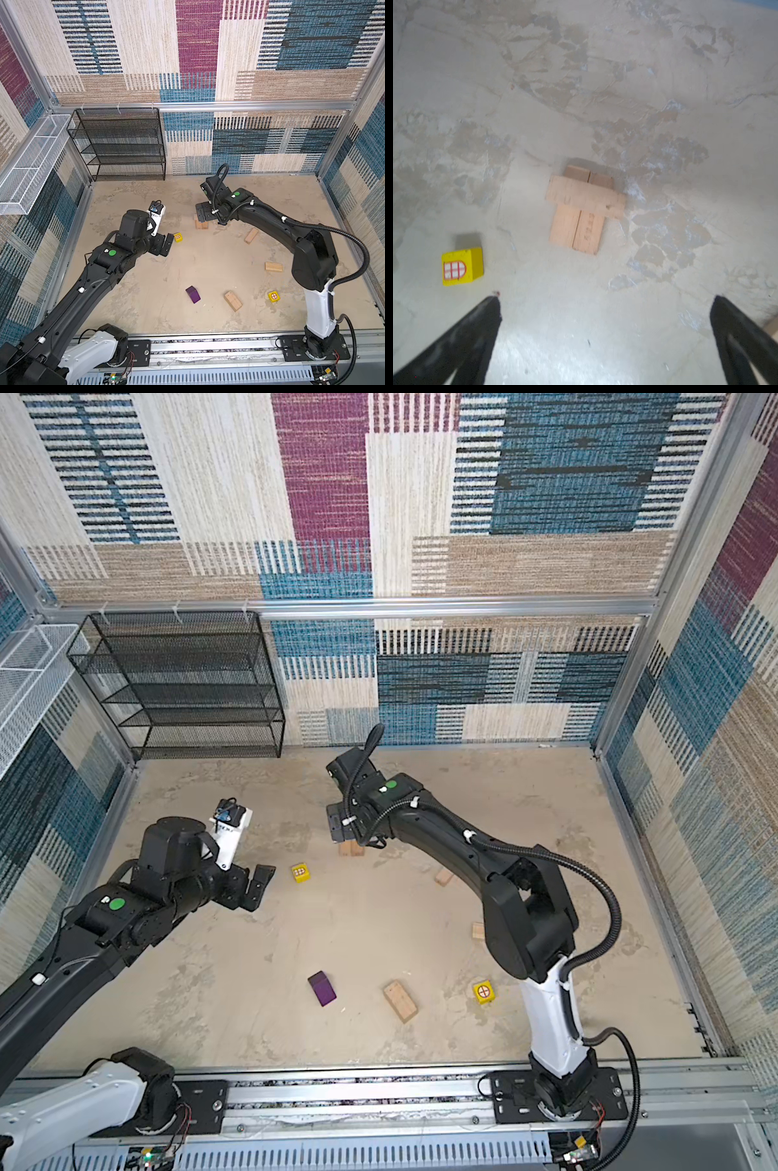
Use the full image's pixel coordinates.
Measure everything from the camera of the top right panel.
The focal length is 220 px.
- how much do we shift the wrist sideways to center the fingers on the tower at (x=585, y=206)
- 1.7 cm to the left
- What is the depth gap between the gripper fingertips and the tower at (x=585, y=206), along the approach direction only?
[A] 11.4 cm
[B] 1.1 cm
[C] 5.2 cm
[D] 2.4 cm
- [A] 11.4 cm
